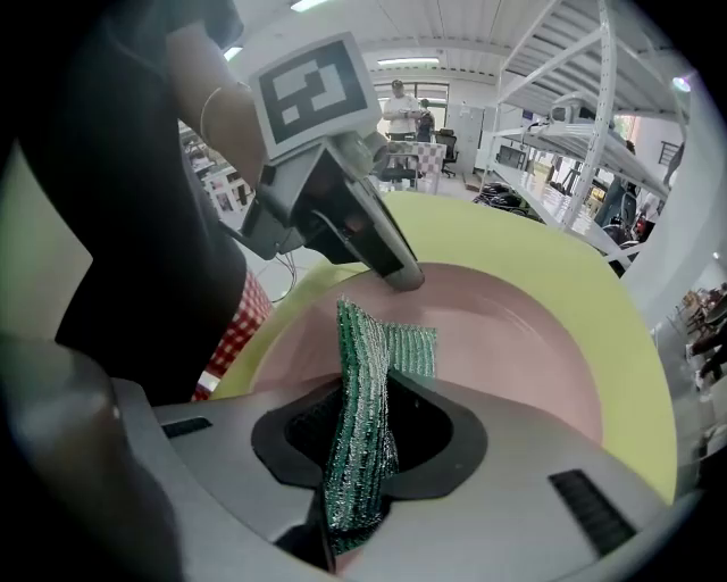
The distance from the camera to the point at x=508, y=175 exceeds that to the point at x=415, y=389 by 98.3 centimeters.
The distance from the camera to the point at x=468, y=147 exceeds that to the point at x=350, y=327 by 299.6 centimeters.
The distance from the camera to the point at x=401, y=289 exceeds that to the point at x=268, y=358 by 3.9 centimeters.
